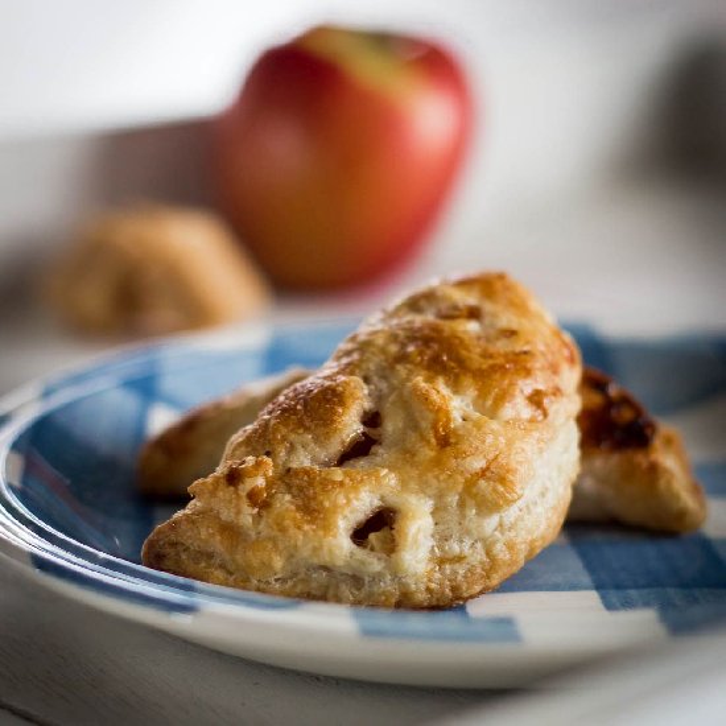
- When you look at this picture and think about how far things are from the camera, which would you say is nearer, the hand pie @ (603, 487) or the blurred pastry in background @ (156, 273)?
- The hand pie.
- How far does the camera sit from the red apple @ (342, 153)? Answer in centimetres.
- 59.1 cm.
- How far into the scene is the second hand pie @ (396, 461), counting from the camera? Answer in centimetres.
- 33.1 cm.
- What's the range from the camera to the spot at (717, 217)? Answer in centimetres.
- 71.7 cm.
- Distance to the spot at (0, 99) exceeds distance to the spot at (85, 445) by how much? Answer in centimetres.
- 24.9 cm.
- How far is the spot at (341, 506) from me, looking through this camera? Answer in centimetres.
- 32.5 cm.
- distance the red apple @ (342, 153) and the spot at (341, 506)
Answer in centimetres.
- 28.1 cm.
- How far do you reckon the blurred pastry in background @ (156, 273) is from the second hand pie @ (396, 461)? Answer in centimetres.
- 22.3 cm.
